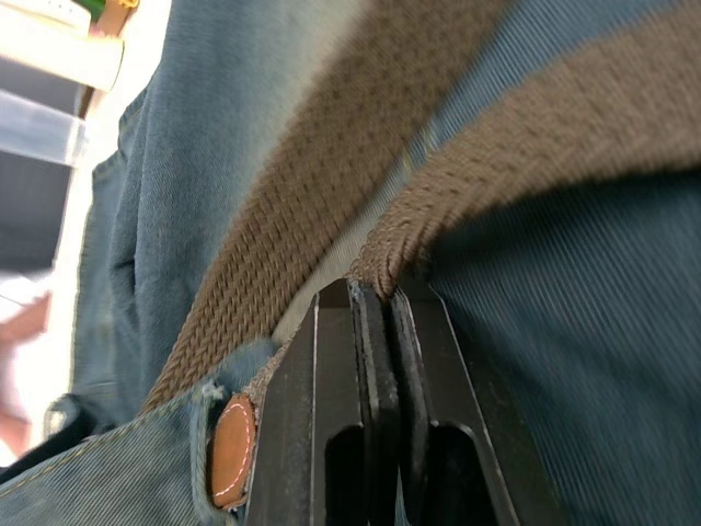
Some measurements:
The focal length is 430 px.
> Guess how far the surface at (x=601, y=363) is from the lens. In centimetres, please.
6.8 centimetres
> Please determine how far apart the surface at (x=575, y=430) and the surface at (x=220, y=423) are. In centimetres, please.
8.0 centimetres
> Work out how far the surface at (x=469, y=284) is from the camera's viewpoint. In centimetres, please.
8.4 centimetres
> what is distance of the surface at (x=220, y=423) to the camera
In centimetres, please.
10.5 centimetres
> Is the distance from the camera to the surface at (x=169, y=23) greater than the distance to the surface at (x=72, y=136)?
nope
